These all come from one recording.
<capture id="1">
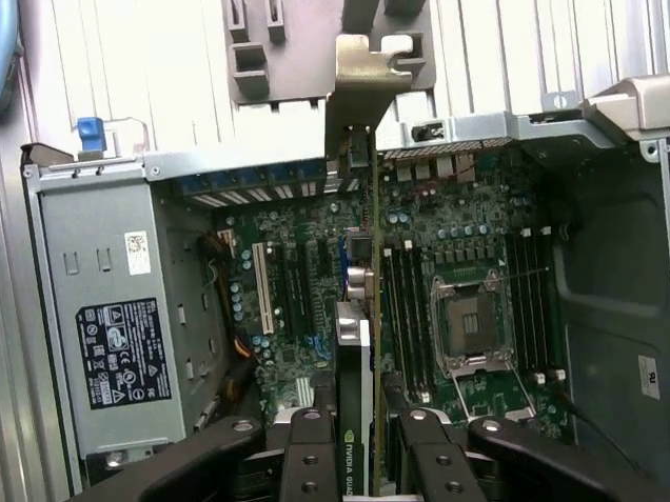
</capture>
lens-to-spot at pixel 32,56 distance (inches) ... 16.4
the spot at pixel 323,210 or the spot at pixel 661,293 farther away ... spot at pixel 323,210
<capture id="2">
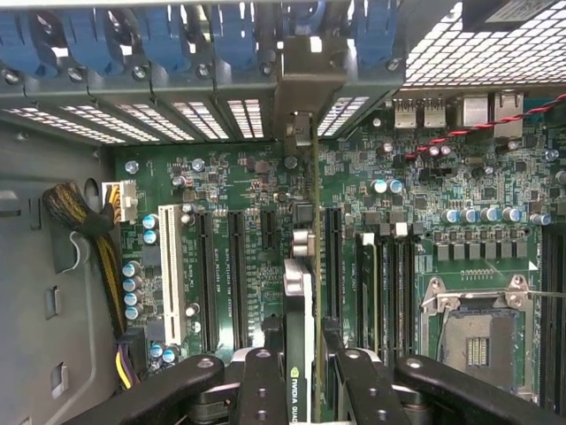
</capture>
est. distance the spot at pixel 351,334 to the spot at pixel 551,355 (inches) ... 5.4
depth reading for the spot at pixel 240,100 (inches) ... 5.0
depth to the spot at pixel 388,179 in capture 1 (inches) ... 15.6
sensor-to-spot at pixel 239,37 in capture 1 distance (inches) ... 15.7
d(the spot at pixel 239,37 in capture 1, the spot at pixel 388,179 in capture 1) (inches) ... 7.8
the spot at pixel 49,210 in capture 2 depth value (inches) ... 6.0
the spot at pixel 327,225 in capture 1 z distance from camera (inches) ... 15.9
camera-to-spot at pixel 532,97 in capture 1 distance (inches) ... 17.0
